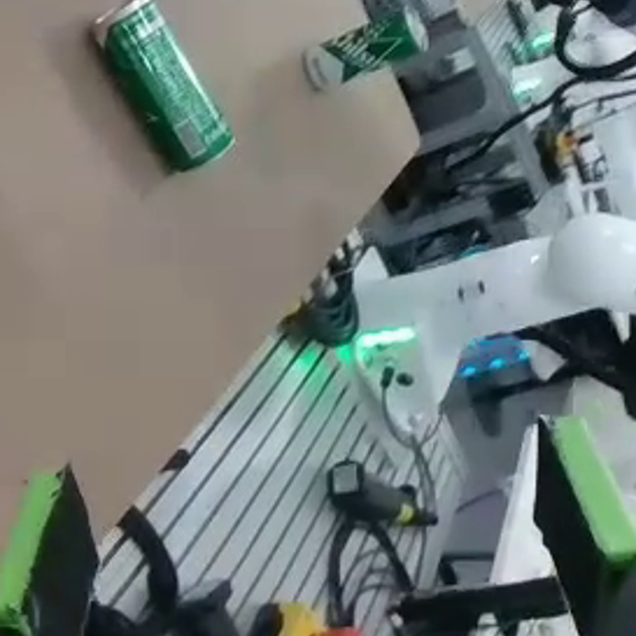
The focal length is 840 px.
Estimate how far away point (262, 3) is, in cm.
98.9
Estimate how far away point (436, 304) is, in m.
1.05
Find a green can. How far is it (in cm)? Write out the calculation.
Position in the image: (187, 126)
Opposite edges: (129, 104), (191, 67)
Apparent size = √((191 − 129)² + (104 − 67)²) = 72 px
Actual size ≈ 5.7 cm
Depth = focal length × actual size / apparent size = 840 × 5.7 / 72 = 66.5 cm
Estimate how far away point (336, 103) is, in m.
1.08
